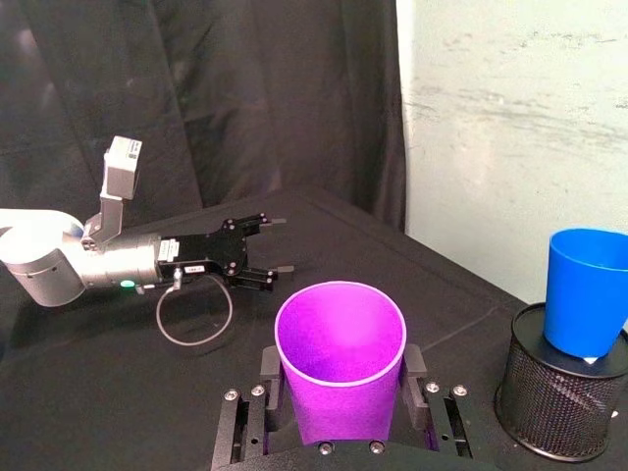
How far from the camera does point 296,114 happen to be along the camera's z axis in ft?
2.87

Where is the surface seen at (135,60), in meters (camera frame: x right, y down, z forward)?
(-0.324, -0.322, 0.700)

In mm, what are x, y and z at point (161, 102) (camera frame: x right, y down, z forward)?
(-294, -259, 745)

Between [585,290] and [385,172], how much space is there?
0.81 meters

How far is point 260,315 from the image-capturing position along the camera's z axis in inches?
20.19

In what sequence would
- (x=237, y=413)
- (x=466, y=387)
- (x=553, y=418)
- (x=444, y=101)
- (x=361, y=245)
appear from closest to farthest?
(x=237, y=413)
(x=553, y=418)
(x=466, y=387)
(x=361, y=245)
(x=444, y=101)

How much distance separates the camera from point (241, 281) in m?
0.43

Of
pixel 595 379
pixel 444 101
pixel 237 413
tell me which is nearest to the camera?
pixel 237 413

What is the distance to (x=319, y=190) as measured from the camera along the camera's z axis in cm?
89.0

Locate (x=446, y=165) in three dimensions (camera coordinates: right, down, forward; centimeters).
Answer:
(31.8, -16.9, 91.8)

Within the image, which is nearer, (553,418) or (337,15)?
(553,418)

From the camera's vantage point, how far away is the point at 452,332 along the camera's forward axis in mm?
453

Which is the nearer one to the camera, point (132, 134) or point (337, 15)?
point (132, 134)

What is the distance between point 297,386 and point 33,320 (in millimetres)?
565

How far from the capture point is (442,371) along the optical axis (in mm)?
404

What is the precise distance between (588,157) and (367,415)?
0.66m

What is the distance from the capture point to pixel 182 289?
578 mm

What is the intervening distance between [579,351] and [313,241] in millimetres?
453

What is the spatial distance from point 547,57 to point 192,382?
2.374 feet

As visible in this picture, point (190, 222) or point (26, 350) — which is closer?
point (26, 350)

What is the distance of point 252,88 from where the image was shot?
2.675 feet

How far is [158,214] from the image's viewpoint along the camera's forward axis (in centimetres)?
82.9

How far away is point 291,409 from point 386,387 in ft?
0.87
